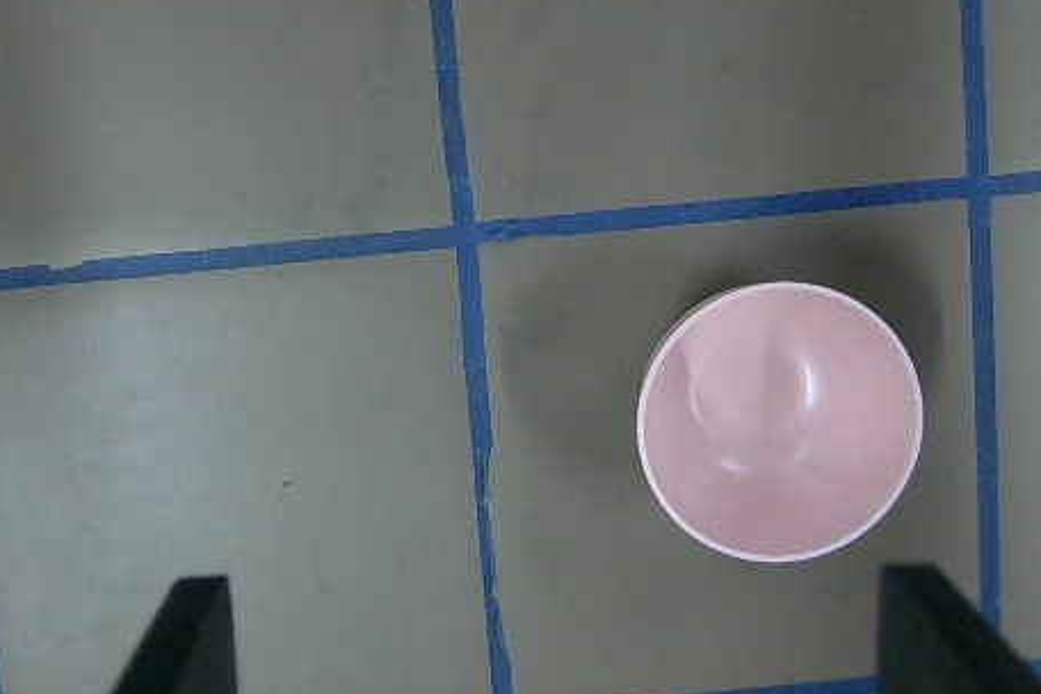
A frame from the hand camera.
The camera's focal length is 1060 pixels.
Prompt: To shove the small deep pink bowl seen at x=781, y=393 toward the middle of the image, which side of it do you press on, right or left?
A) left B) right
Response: B) right

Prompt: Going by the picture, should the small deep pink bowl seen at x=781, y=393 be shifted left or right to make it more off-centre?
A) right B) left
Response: A) right

